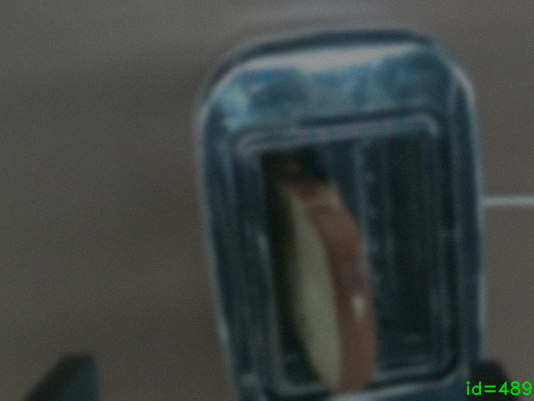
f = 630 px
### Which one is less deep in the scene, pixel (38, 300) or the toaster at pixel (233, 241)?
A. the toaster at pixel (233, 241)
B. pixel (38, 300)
A

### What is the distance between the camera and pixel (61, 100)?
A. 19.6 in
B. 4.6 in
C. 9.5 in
A

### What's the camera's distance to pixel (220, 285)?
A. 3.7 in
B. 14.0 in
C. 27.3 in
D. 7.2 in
B

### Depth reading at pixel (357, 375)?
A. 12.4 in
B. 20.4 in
A

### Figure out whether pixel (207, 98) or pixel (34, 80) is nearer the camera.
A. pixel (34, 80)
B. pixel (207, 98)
B

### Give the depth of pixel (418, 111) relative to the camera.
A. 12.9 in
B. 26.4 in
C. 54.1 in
A

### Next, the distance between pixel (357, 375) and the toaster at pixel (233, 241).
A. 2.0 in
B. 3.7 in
B

